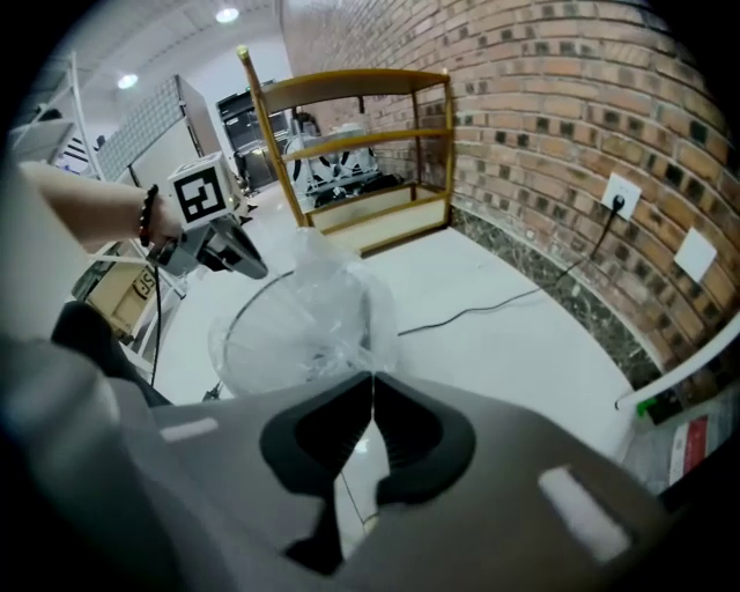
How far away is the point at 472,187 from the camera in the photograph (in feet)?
2.028

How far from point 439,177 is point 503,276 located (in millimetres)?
575

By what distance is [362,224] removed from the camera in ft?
2.095

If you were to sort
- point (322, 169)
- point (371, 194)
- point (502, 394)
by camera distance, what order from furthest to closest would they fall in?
1. point (322, 169)
2. point (371, 194)
3. point (502, 394)

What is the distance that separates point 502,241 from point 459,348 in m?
0.474

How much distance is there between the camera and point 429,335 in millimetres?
459

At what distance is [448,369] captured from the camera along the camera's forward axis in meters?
0.389

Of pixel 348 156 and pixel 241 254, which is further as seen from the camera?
pixel 348 156

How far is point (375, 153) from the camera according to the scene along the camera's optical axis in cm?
121.7

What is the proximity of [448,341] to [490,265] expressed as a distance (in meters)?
0.386

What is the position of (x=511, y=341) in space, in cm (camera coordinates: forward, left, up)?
(39.5, -38.0, -14.1)

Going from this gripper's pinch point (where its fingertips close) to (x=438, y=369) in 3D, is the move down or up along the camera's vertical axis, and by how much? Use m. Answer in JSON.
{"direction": "down", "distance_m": 0.141}

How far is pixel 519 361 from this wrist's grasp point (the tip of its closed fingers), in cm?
47.8

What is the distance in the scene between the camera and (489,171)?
19.91 inches

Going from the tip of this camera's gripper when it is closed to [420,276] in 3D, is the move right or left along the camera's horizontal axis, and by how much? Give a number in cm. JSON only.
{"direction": "right", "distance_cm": 17.9}

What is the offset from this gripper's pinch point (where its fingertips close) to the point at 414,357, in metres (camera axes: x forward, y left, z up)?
(0.319, -0.114, -0.120)

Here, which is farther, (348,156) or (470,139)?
(348,156)

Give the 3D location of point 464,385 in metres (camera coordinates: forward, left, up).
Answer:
(0.354, -0.215, -0.224)

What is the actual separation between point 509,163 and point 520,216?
0.617ft

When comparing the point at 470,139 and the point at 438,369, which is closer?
the point at 438,369

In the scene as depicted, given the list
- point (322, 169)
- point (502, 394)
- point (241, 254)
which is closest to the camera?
point (241, 254)

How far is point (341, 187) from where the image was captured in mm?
1164

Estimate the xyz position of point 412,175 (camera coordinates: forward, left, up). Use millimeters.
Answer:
(950, -243, 710)

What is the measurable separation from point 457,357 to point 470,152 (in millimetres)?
753

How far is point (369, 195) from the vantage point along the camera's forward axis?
33.23 inches

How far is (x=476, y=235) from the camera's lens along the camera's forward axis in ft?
2.267

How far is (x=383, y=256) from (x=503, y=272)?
0.486m
